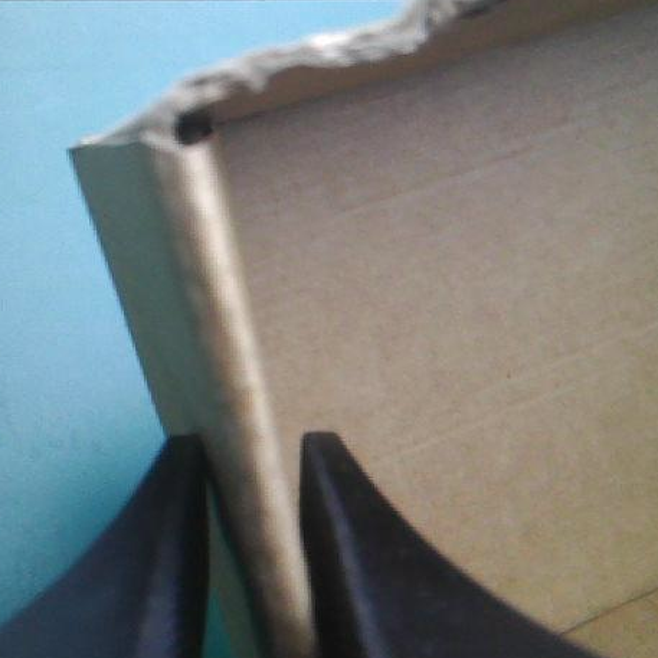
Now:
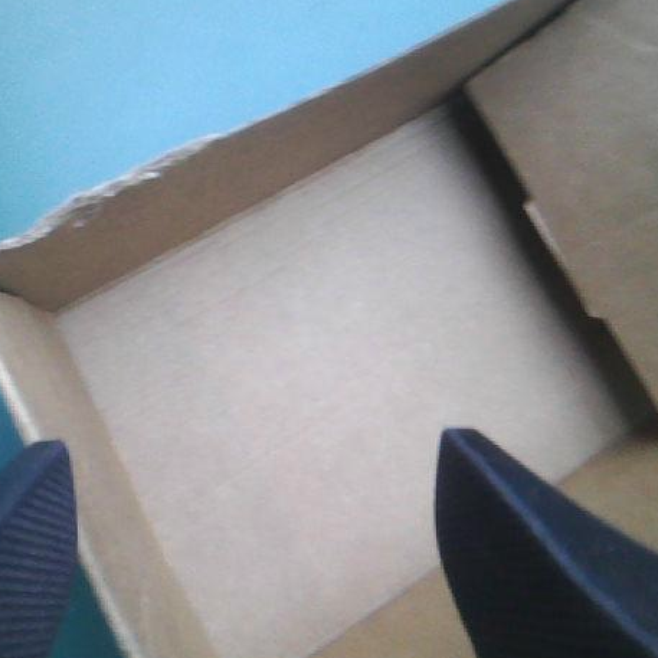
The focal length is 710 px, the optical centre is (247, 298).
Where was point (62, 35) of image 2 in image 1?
[14, 186]
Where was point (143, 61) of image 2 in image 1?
[77, 219]
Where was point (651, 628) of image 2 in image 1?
on the gripper
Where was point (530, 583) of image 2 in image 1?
on the gripper
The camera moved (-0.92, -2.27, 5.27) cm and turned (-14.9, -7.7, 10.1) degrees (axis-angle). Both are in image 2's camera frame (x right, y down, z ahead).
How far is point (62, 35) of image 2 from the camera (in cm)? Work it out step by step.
Match in image 1: (14, 186)
Lens distortion: small
Without the rotation = (14, 186) rotated by (14.9, 7.7, -10.1) degrees = (71, 30)
Parallax in x = 71 − 62 = 9 px, too small to triangulate
Estimated depth ≈ 33.5 cm
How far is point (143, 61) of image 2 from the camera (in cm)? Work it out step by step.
Match in image 1: (77, 219)
Lens distortion: small
Without the rotation = (77, 219) rotated by (14.9, 7.7, -10.1) degrees = (140, 52)
Parallax in y = 52 − 61 = -9 px, too small to triangulate
Estimated depth ≈ 33.7 cm
